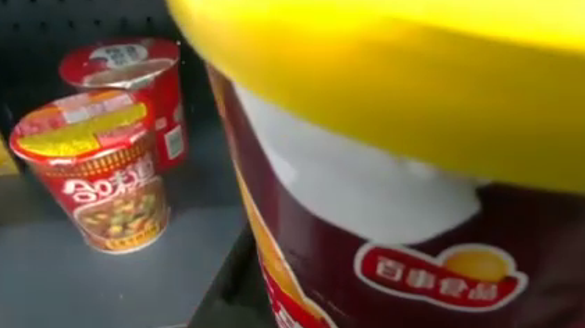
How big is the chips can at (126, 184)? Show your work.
Actual size ≈ 12.2 cm
Opposite edges: (58, 100), (163, 230)
Apparent size = √((163 - 58)² + (230 - 100)²) = 167 px
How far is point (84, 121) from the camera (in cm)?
32.4
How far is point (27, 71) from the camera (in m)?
0.456
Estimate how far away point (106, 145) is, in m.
0.303
